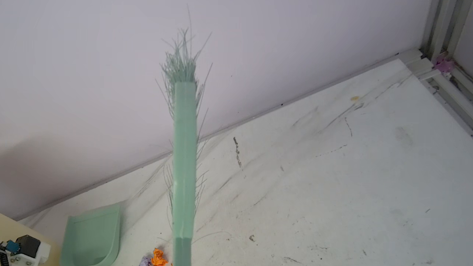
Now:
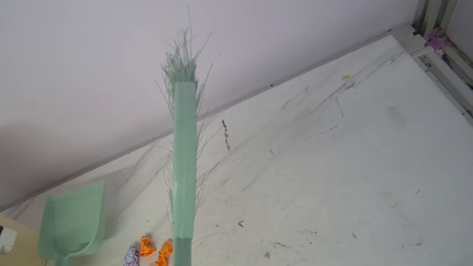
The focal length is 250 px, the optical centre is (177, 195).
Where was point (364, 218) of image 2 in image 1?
[374, 236]
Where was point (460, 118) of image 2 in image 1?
[469, 139]
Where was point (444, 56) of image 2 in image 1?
[452, 78]
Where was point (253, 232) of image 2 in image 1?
[264, 246]
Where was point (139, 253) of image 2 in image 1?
[152, 264]
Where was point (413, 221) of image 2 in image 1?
[423, 239]
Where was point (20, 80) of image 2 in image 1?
[44, 98]
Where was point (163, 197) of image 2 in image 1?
hidden
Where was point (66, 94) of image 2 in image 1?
[86, 111]
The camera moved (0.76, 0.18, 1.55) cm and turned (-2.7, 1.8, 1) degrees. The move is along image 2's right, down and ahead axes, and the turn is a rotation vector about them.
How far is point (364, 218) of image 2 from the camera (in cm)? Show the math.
Same point in image 1: (374, 236)
Lens distortion: small
Corrected for the turn = (374, 236) rotated by (2.7, -1.8, -1) degrees = (361, 220)
Disparity in x = 361 - 364 = -3 px, too small to triangulate
Estimated depth ≈ 29.9 cm
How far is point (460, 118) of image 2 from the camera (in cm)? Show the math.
Same point in image 1: (469, 139)
Lens distortion: small
Corrected for the turn = (469, 139) rotated by (2.7, -1.8, -1) degrees = (453, 124)
Disparity in x = 453 - 460 = -7 px, too small to triangulate
Estimated depth ≈ 29.5 cm
